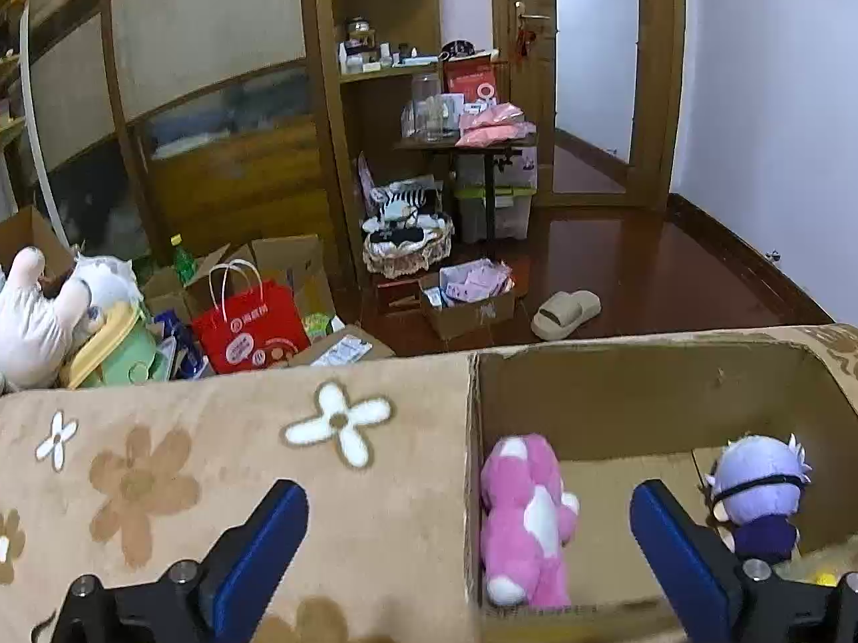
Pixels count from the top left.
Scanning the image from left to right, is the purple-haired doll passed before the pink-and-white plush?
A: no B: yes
A
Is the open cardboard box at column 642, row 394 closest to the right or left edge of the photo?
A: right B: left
A
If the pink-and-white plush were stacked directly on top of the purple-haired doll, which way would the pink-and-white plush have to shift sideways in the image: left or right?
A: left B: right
B
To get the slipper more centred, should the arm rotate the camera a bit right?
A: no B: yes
B
